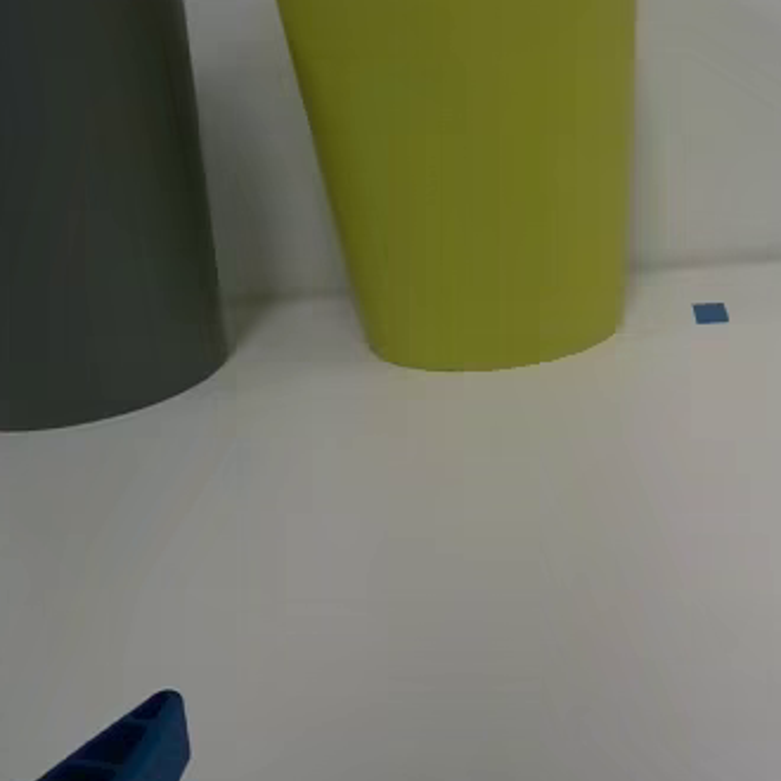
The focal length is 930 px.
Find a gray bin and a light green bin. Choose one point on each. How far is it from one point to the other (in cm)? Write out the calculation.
Gray bin: pixel (62, 192), depth ~ 44.6 cm
Light green bin: pixel (467, 128), depth ~ 44.4 cm
Difference across the image ~ 19.8 cm
Depth difference = 44.6 - 44.4 = 0.2 cm
Distance = sqrt(difference across the image**2 + depth difference**2) = sqrt(19.8**2 + 0.2**2) = 19.8 cm
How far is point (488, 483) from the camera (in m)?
0.383
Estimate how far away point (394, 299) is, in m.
0.504
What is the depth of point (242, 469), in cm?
42.2
